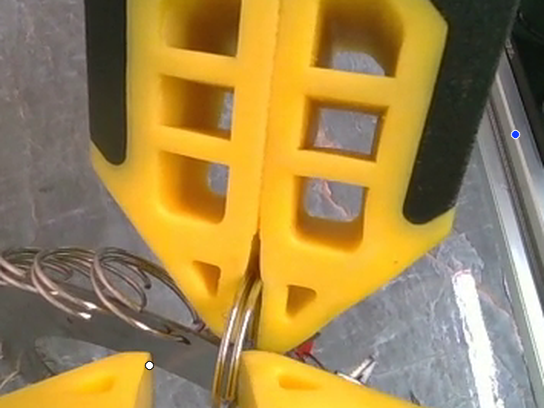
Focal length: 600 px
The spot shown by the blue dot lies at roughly 34.0 cm from the camera.
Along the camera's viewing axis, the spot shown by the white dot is 9.2 cm out.
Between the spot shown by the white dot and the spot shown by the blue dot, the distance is 29.4 cm.
